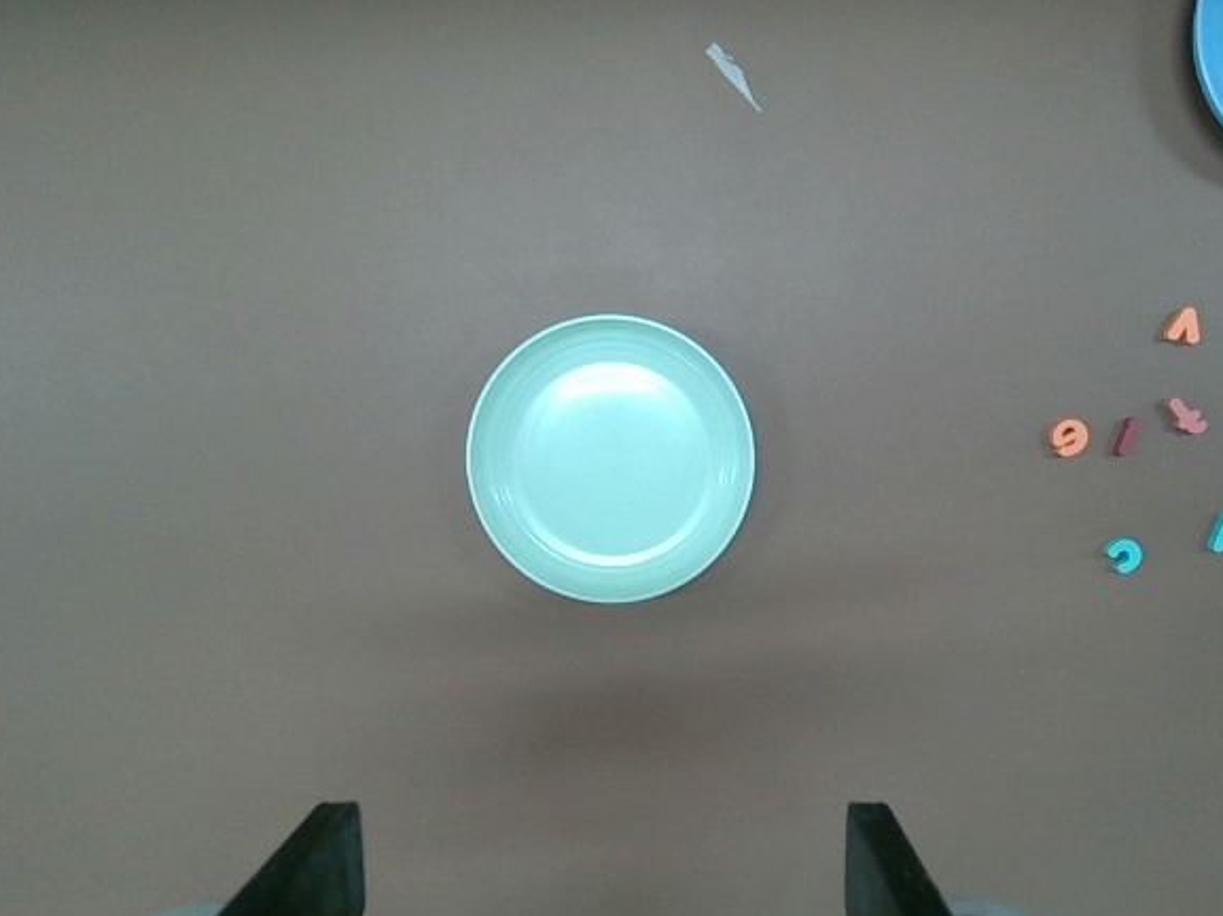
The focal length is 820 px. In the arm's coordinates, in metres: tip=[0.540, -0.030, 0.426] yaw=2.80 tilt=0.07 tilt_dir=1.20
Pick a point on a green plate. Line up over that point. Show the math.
Green plate: pixel (609, 459)
Going straight down, the gripper lands at: (644, 504)
Offset right in the image ~ -0.024 m
Offset up in the image ~ 0.033 m
Image right, in the arm's axes = (cos(yaw), sin(yaw)) = (cos(2.80), sin(2.80)) = (-0.942, 0.335)
Image up, in the arm's axes = (-sin(yaw), cos(yaw)) = (-0.335, -0.942)
Move = offset right * image right + offset up * image up = -0.024 * (-0.942, 0.335) + 0.033 * (-0.335, -0.942) = (0.012, -0.039) m
Goal = tip + move = (0.540, -0.030) + (0.012, -0.039) = (0.552, -0.069) m
Length of the move = sqrt(0.012**2 + (-0.039)**2) = 0.041 m
Lined up to begin with (within 0.02 m)? 0.041 >= 0.02, so no
